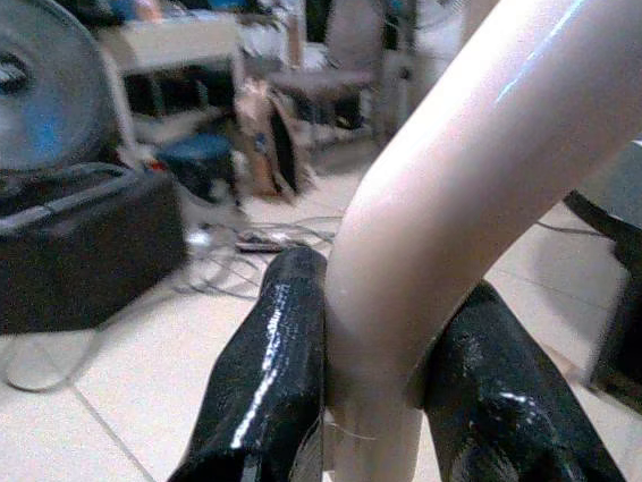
The distance between the lens and the point at (89, 58) is 108 cm.
The range from the camera to the point at (402, 451) is 9 cm.
The camera is separated from the point at (301, 324) by 6 cm.
Going straight from the point at (402, 451) to the point at (390, 199) covers 6 cm.
Compared with the point at (390, 199), the point at (81, 386) is farther from the lens by 91 cm.
Looking through the camera, the point at (60, 112) is about 105 cm away.
Along the camera's viewing axis, the point at (78, 43) is 106 cm out.
